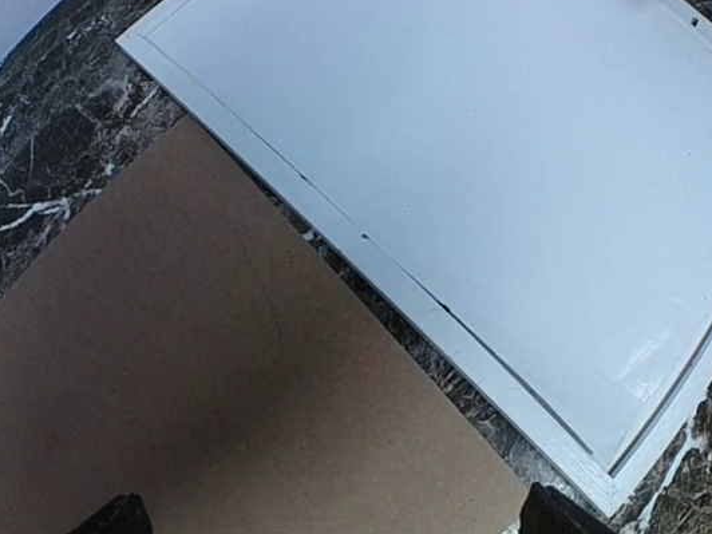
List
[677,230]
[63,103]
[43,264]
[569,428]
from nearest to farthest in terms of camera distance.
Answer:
[569,428]
[677,230]
[43,264]
[63,103]

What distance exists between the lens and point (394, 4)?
0.282 m

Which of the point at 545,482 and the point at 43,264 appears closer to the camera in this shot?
the point at 545,482

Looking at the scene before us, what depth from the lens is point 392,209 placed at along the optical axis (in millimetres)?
240

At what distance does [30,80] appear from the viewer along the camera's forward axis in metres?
0.300

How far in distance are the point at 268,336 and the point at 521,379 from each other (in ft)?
0.423

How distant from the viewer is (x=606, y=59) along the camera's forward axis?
256 mm

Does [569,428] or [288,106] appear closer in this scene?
[569,428]

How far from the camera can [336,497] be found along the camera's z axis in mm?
208

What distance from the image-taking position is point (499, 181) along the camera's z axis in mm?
241

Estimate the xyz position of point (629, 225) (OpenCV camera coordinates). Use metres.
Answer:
(0.154, -0.024, 0.227)

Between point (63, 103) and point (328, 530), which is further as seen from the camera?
point (63, 103)

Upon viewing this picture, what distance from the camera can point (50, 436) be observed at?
224 millimetres

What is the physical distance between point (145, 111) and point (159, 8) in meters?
0.092

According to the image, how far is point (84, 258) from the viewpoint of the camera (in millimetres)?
250

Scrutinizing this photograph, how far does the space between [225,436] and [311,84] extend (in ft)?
0.679

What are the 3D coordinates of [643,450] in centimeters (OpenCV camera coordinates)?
(14.8, 9.2, 19.1)

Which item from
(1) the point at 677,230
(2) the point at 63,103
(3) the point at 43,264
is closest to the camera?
(1) the point at 677,230

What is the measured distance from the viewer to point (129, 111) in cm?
27.7

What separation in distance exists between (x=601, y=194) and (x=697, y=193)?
74 mm

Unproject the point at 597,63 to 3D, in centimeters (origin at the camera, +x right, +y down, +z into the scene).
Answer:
(16.1, -13.4, 25.6)

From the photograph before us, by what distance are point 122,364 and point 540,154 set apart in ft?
0.870

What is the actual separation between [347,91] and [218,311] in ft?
0.483
